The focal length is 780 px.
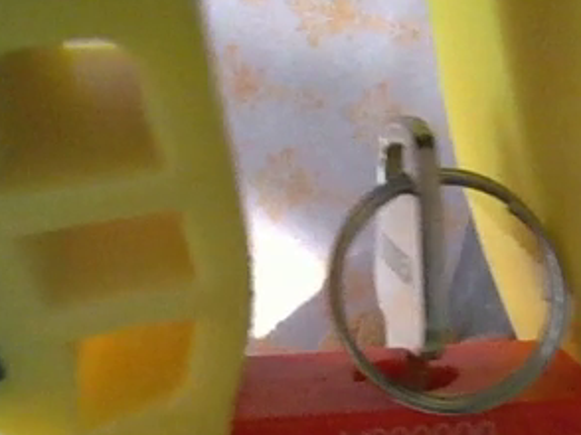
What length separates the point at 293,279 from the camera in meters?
0.66

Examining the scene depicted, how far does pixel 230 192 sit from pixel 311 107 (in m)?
0.59

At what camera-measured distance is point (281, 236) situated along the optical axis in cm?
64.9

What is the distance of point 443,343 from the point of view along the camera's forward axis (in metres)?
0.07

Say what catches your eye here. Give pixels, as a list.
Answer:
- key ring (441, 394)

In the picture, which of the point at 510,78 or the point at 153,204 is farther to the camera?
the point at 510,78

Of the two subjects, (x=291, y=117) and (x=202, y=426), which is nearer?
(x=202, y=426)

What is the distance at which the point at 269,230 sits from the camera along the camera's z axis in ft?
2.12

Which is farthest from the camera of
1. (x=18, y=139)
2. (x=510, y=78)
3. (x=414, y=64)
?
(x=414, y=64)

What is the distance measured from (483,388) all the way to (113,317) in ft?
0.12

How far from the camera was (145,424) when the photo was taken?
6.3cm

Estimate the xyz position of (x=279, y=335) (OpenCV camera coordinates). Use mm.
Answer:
(-8, 100, 665)

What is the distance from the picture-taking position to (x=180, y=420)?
0.06m

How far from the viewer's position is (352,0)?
0.61m

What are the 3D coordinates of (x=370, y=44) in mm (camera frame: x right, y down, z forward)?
(65, -138, 619)

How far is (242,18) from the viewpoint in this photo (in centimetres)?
61.5

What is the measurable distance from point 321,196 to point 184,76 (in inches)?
23.67
